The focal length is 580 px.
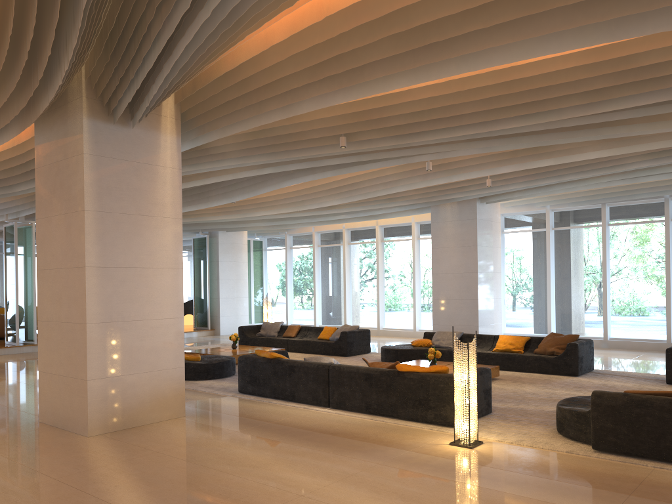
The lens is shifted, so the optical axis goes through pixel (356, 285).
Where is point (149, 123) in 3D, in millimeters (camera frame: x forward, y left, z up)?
(7031, 2491, 1956)

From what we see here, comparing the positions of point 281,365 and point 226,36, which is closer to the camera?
point 226,36

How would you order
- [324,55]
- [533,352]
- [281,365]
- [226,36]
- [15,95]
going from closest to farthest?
1. [226,36]
2. [324,55]
3. [15,95]
4. [281,365]
5. [533,352]

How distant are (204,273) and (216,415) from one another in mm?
13024

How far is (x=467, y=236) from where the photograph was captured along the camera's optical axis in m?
13.7

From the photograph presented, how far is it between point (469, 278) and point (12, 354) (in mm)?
11692

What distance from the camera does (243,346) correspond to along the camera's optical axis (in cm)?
1372

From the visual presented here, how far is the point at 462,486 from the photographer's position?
4668mm

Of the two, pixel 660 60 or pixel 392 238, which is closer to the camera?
pixel 660 60

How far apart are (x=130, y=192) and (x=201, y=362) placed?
4.17m

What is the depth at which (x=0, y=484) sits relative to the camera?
489 cm

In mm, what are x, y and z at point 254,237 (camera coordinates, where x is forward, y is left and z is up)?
(22120, 3872, 1838)

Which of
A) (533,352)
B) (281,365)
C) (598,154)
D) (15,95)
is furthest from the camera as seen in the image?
(533,352)

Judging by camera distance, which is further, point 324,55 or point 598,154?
point 598,154

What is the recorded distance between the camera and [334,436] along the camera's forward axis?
247 inches

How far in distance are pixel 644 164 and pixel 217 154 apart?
22.6ft

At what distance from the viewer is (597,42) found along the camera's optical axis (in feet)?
15.1

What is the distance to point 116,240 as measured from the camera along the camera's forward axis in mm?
6683

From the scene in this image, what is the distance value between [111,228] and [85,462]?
2.60 m

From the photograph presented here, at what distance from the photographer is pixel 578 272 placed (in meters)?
14.7

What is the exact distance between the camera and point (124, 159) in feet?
22.2

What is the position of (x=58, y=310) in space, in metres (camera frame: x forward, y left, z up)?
(6.82, 3.49, -0.29)

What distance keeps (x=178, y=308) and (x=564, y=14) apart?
5.32 meters
